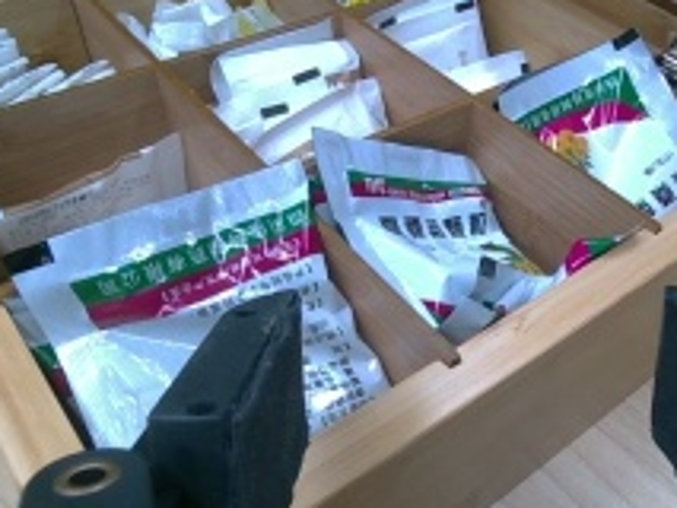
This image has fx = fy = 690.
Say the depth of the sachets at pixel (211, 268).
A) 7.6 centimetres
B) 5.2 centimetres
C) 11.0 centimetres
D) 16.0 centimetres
D
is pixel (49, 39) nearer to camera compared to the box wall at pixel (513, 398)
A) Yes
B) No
B
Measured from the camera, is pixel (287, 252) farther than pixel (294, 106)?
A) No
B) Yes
A
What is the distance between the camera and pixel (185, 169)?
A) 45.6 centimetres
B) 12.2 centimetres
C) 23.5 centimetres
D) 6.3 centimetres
C
